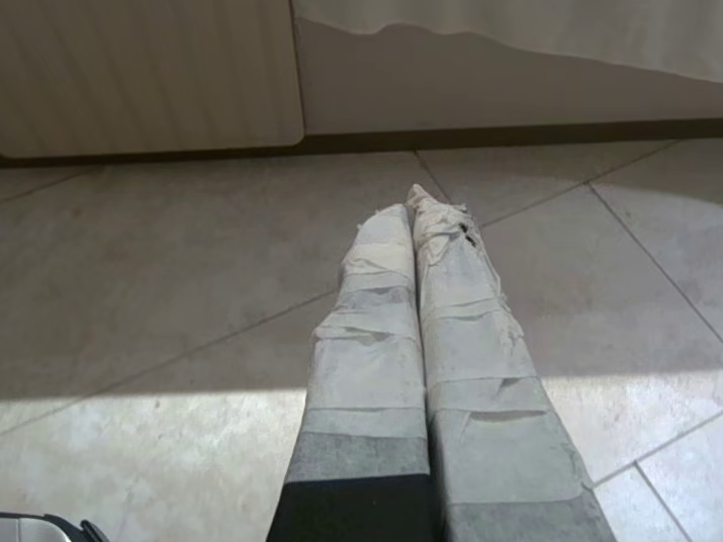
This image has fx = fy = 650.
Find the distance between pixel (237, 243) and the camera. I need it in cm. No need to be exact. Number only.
84
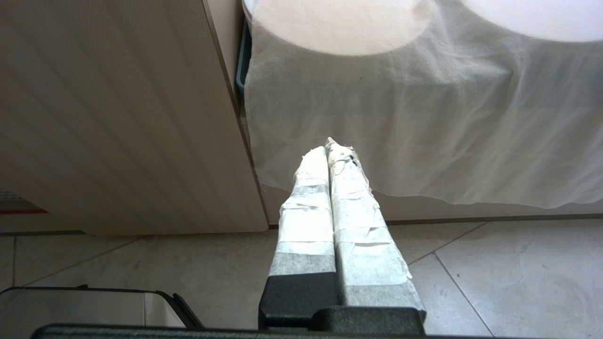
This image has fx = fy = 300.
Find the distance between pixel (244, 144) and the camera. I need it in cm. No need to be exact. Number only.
41
